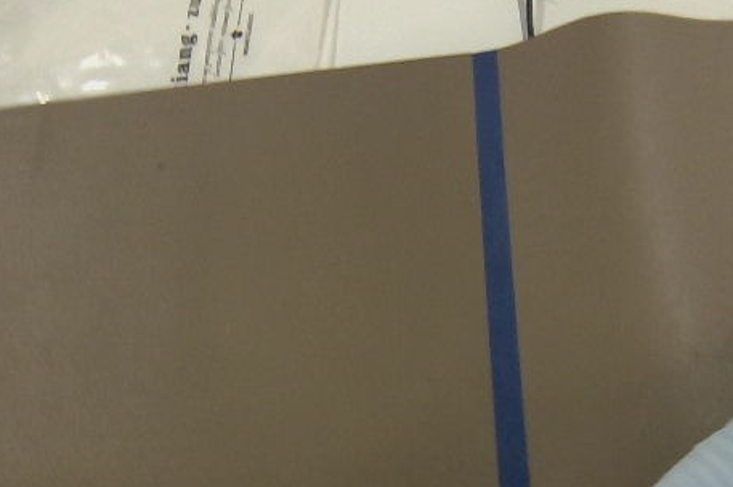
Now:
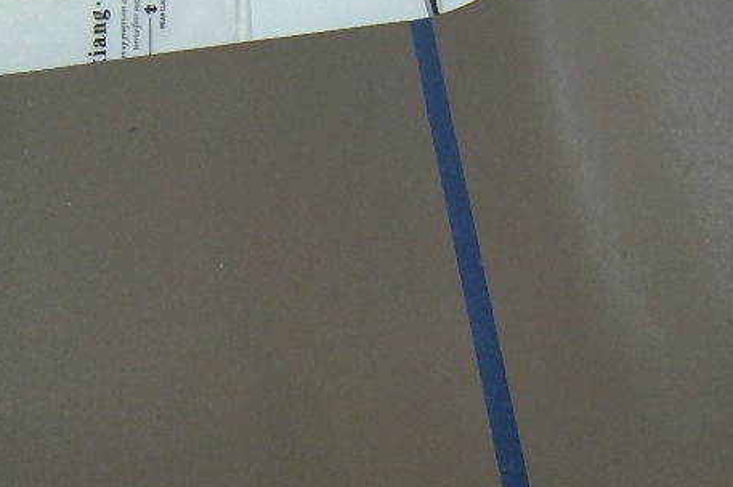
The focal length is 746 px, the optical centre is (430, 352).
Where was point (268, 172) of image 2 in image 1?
[293, 217]
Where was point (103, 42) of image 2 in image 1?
[187, 68]
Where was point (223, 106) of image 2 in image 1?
[258, 142]
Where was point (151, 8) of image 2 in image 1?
[237, 34]
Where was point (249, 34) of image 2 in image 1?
[331, 61]
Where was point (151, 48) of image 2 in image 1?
[231, 75]
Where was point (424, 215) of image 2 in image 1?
[456, 278]
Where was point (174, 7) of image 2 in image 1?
[258, 32]
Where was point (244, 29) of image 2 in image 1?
[327, 56]
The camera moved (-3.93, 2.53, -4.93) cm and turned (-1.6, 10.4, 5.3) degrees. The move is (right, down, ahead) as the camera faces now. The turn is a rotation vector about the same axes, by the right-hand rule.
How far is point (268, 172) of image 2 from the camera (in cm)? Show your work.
Match in image 1: (293, 217)
Lens distortion: small
Without the rotation = (293, 217) rotated by (1.6, -10.4, -5.3) degrees = (132, 208)
Shift in x = 132 - 268 = -136 px
Pixels from centre = 132 - 430 = -298 px
Depth = (focal length · move right - pixels from centre · move ahead) / shift = (746 · (-3.93) - (-298) · (-4.93)) / (-136) = (-2931.78 - 1469.14) / (-136) = -4400.92 / (-136) = 32.4 cm
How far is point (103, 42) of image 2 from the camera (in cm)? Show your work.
Match in image 1: (187, 68)
Lens distortion: small
Without the rotation = (187, 68) rotated by (1.6, -10.4, -5.3) degrees = (-8, 51)
Shift in x = -8 - 103 = -111 px
Pixels from centre = -8 - 430 = -438 px
Depth = (focal length · move right - pixels from centre · move ahead) / shift = (746 · (-3.93) - (-438) · (-4.93)) / (-111) = (-2931.78 - 2159.34) / (-111) = -5091.12 / (-111) = 45.9 cm
